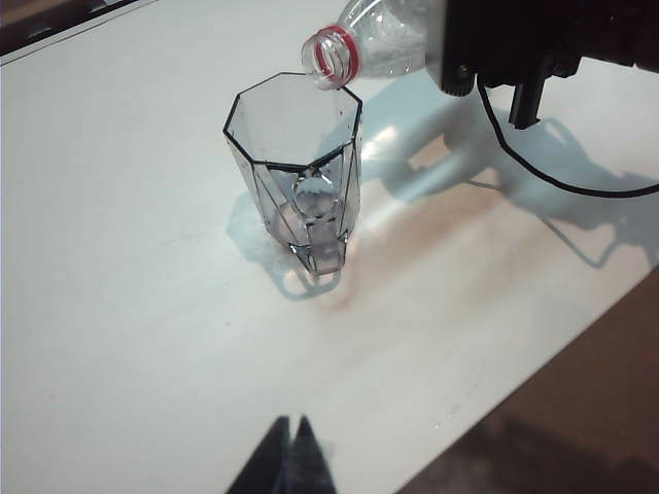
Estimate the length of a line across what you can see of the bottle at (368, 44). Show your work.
True size ≈ 7.0 cm
Endpoints: (304, 44), (424, 44)
Apparent size = 424 - 304 = 120 px
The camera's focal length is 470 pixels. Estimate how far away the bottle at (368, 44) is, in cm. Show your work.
Depth = focal length × true size / apparent size = 470 × 7.0 / 120 = 27.4 cm
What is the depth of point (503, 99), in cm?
41.0
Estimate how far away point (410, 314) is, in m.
0.305
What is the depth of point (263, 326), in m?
0.307
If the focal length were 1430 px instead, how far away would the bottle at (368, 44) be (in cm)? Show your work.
Depth = focal length × true size / apparent size = 1430 × 7.0 / 120 = 83.4 cm
